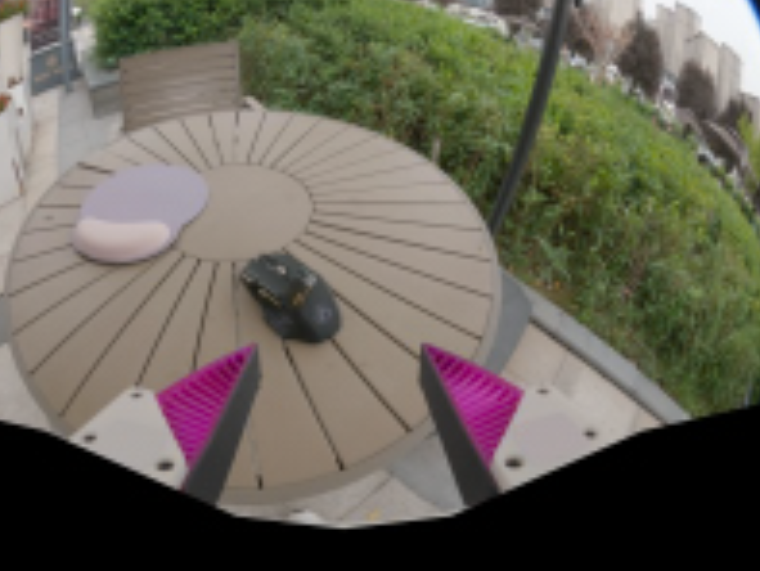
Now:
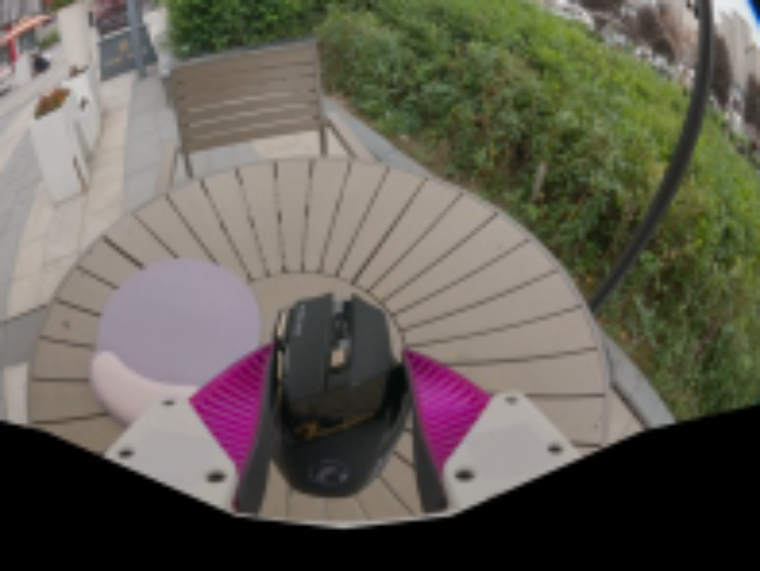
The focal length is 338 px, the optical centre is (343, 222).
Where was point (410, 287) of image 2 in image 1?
[313, 169]
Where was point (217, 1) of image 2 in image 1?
[144, 14]
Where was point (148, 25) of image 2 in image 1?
[75, 41]
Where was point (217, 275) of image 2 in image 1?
[174, 170]
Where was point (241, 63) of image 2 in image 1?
[176, 55]
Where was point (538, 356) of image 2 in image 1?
[415, 204]
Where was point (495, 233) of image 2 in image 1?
[376, 145]
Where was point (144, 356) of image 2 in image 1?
[119, 218]
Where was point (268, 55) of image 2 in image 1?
[198, 49]
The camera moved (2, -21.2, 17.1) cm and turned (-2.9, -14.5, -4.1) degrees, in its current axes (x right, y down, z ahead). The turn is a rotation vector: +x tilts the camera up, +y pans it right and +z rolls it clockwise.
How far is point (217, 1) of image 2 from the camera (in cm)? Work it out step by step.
Same point in image 1: (144, 14)
Lens distortion: too large to triangulate
Estimated depth ~ 262.6 cm
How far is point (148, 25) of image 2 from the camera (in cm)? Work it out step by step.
Same point in image 1: (75, 41)
Lens distortion: too large to triangulate
Estimated depth ~ 367.4 cm
